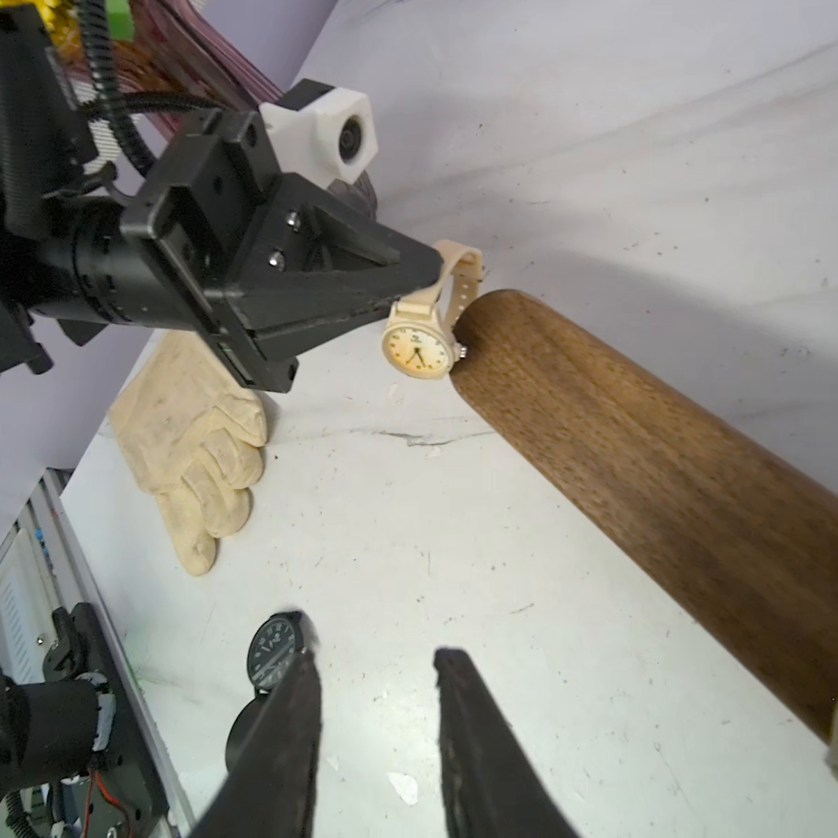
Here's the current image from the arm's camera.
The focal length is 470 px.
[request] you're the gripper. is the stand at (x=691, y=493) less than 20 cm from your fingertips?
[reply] yes
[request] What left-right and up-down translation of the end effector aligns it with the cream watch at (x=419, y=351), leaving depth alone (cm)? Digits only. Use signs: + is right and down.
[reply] (1.7, -2.3)
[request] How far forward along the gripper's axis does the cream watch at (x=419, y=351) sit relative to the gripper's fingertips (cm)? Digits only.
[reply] 11.6
